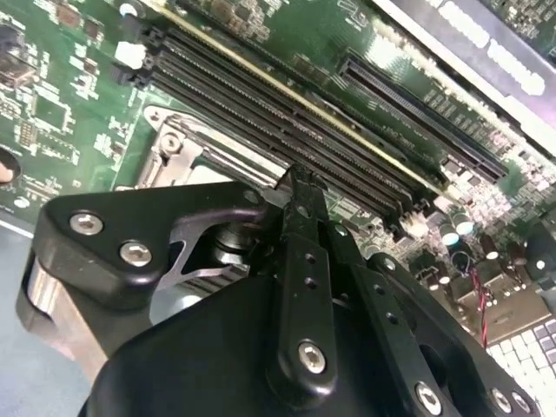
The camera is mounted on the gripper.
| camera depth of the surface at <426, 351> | 94 mm |
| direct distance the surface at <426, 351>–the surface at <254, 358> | 55 mm |
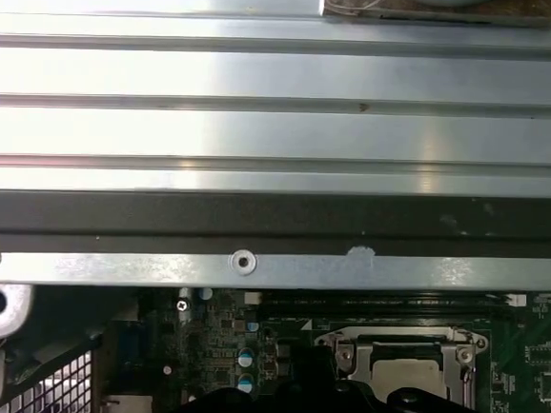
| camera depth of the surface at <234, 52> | 254 mm |
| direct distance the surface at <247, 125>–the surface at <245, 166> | 27 mm |
